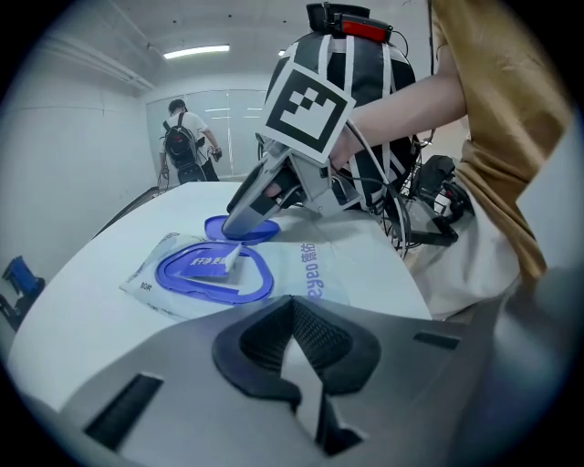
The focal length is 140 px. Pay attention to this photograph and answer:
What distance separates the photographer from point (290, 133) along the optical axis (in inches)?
3.69

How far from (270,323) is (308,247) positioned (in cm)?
11.1

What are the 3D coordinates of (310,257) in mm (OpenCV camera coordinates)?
(24, 32, 160)

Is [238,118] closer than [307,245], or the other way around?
[307,245]

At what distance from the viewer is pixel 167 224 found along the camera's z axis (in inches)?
8.37

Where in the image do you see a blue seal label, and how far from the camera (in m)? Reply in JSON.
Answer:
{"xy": [208, 265], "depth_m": 0.125}

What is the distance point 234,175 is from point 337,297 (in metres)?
4.488

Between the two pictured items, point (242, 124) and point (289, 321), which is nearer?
point (289, 321)

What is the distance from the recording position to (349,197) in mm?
167

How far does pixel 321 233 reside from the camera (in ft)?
0.663

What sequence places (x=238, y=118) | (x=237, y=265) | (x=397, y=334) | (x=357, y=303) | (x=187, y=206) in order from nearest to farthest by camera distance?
(x=397, y=334) → (x=357, y=303) → (x=237, y=265) → (x=187, y=206) → (x=238, y=118)

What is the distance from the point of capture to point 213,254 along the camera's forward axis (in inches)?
5.54

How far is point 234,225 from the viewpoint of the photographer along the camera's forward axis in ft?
0.499

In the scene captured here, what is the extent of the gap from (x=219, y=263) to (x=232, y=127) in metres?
4.395

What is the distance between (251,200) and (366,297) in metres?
0.150

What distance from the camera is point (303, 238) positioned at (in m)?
0.191

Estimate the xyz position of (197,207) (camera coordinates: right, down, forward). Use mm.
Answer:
(-209, -53, 271)

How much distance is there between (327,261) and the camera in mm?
155
